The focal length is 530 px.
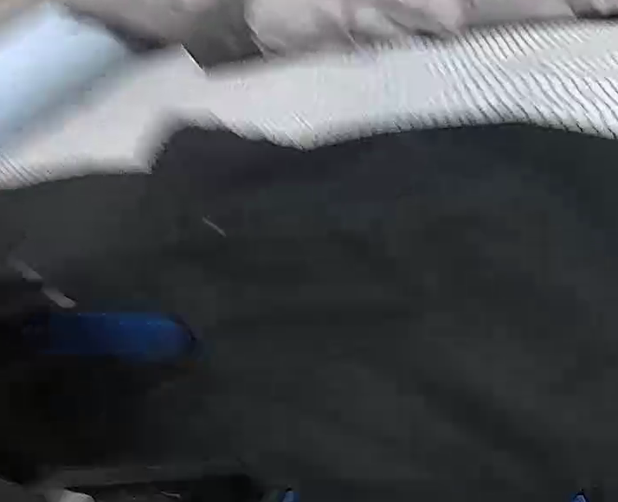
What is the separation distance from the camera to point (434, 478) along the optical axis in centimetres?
12.2

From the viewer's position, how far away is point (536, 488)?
0.111 meters

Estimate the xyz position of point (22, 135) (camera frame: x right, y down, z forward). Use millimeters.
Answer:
(-385, -169, 623)

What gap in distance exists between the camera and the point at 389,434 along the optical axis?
0.441 feet

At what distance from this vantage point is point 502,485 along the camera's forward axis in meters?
0.115

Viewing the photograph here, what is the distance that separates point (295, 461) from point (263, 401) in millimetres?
23

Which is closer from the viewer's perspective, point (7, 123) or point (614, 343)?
point (614, 343)

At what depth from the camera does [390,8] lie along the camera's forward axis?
0.472 m

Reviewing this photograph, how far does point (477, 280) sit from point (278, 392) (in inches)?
2.84

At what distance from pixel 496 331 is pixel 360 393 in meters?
0.044

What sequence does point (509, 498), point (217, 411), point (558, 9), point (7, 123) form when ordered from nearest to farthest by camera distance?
point (509, 498) < point (217, 411) < point (558, 9) < point (7, 123)

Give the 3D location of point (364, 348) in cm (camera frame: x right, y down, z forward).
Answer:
(1.7, 2.9, 15.6)

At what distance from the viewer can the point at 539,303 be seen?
5.93 inches

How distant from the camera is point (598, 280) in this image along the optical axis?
0.152 meters

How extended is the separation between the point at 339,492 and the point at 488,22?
45.1 cm

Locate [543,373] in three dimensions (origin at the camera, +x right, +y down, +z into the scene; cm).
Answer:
(6.4, 3.3, 13.2)

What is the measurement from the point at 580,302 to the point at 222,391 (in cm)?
11.4

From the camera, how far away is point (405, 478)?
124mm

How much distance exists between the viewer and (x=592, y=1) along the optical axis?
40.8 cm

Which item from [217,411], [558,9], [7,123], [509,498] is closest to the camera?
[509,498]

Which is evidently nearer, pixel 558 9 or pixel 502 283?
pixel 502 283

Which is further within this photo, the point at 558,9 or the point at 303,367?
the point at 558,9
